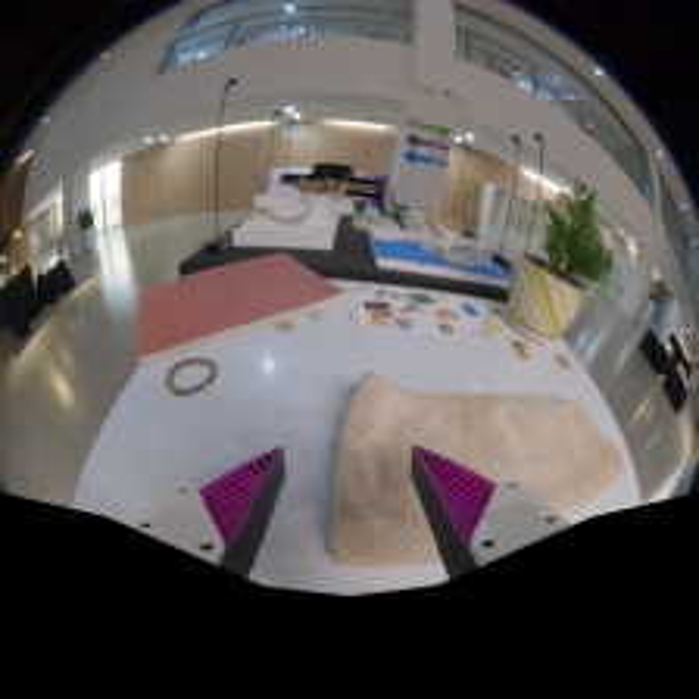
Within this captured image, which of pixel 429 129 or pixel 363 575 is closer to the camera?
pixel 363 575

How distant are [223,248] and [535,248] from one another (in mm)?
6484

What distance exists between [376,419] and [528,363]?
33.0cm

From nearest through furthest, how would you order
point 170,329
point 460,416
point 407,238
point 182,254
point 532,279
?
1. point 460,416
2. point 170,329
3. point 532,279
4. point 407,238
5. point 182,254

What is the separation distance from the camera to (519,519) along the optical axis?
0.07 metres

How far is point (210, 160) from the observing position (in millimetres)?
4008

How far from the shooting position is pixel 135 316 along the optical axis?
186.0 cm

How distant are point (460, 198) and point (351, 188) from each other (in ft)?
9.82

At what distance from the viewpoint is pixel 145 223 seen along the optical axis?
14.861 ft

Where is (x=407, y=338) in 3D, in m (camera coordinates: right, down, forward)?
(0.091, -0.016, 0.430)

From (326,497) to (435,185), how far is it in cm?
369.3

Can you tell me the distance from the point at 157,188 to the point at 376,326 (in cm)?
667.7

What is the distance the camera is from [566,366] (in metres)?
0.42

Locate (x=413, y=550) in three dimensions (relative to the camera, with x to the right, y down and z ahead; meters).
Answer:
(0.050, 0.159, 0.166)

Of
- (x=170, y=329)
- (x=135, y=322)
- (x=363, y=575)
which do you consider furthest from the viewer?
(x=135, y=322)

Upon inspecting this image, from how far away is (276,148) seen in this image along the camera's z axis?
13.464 ft

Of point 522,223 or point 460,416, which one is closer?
point 460,416

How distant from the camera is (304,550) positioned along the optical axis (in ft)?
0.57

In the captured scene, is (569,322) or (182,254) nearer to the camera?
(569,322)

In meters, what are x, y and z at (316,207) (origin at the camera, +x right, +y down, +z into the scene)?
(-0.125, -0.532, 0.931)

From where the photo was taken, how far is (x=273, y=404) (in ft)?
0.98

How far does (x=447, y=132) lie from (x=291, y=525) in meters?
3.86

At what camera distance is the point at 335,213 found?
1.02 meters
